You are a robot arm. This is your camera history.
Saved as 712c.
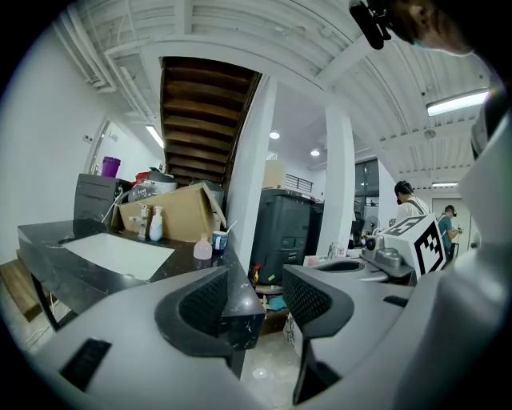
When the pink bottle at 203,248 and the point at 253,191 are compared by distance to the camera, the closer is the pink bottle at 203,248.
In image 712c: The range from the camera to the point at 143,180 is 0.7 m.
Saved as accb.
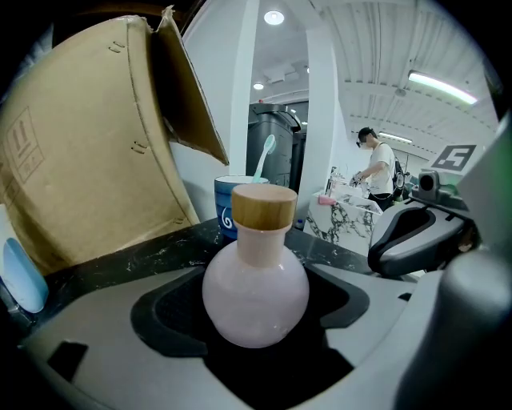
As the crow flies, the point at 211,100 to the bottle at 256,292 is 0.7 m.
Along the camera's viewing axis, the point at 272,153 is 0.7 m out.
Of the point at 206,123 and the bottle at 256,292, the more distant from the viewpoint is the point at 206,123.
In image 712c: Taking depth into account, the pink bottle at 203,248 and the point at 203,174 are 2.5 m apart.
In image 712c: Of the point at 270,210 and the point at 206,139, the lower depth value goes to the point at 270,210.
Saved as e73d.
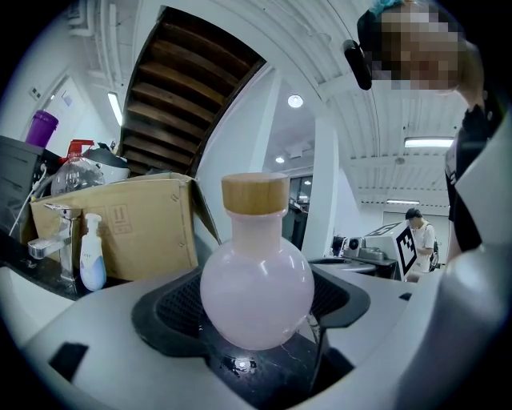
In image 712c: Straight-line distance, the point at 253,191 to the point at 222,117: 1.5 m.
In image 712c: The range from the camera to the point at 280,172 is 2.3 m.
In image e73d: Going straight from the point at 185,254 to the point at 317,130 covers 1.9 m.
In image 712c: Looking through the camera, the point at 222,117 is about 1.6 m away.
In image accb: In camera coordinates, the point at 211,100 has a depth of 0.5 m.
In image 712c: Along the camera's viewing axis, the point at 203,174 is 2.6 m out.
